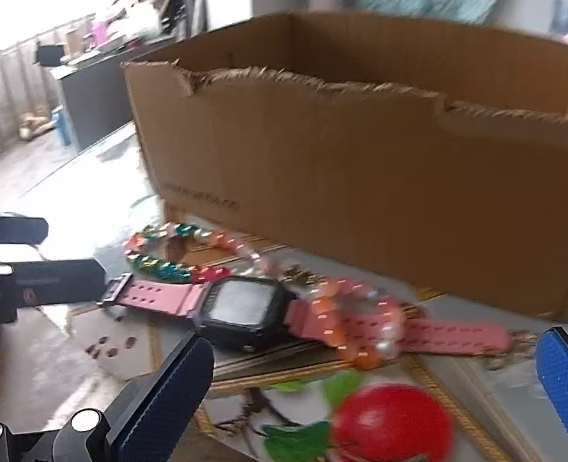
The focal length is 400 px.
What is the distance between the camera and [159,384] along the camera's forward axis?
0.266ft

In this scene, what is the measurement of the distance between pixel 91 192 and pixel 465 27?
1.179 ft

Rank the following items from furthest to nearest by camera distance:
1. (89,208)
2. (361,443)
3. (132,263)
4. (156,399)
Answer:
(89,208) > (132,263) > (361,443) > (156,399)

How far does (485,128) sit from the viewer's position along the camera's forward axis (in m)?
0.137

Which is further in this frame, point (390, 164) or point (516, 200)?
point (390, 164)

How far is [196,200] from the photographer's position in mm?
271

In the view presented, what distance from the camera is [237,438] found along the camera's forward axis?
0.452ft

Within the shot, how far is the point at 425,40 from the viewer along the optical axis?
32.7cm

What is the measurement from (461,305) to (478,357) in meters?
0.032

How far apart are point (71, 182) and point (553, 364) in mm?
381

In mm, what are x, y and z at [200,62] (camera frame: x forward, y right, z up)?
(294, -73, 132)

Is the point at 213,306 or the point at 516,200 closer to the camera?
the point at 516,200

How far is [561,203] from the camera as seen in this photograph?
13.3cm

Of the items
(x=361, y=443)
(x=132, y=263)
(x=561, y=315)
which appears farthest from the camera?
(x=132, y=263)

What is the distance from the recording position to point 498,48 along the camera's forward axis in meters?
0.290

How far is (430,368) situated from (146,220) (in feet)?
0.669

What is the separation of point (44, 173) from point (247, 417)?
1793 mm

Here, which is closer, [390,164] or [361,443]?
[361,443]

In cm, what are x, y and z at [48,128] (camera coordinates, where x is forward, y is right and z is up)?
(203.4, -146.4, 58.4)

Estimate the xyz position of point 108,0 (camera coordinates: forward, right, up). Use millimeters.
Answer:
(1810, -1070, 1246)

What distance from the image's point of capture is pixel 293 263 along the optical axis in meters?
0.219

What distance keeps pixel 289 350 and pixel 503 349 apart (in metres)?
0.094

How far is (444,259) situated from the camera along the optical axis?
0.180m
